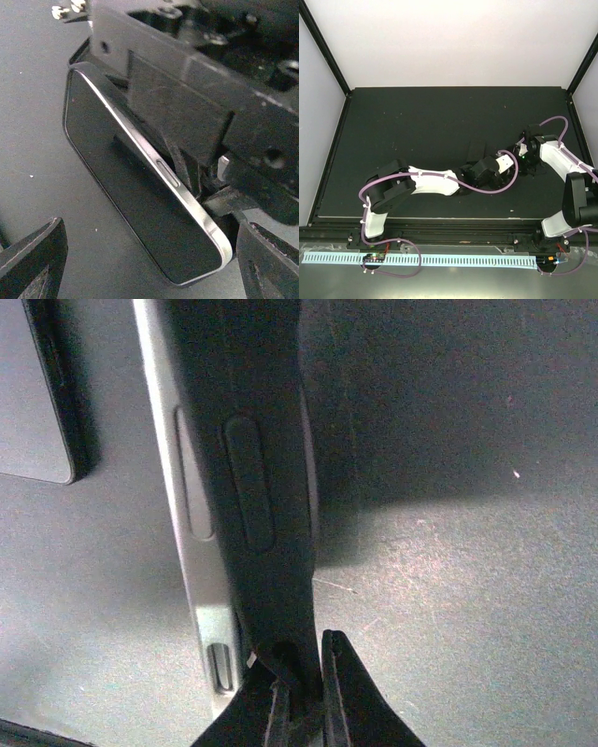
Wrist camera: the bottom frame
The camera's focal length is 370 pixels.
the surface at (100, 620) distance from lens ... 21 cm
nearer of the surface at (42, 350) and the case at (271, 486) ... the case at (271, 486)
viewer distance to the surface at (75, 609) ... 21 cm
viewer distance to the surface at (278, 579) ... 6 cm
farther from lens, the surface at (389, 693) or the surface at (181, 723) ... the surface at (181, 723)
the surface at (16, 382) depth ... 15 cm
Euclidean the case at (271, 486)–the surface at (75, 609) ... 21 cm
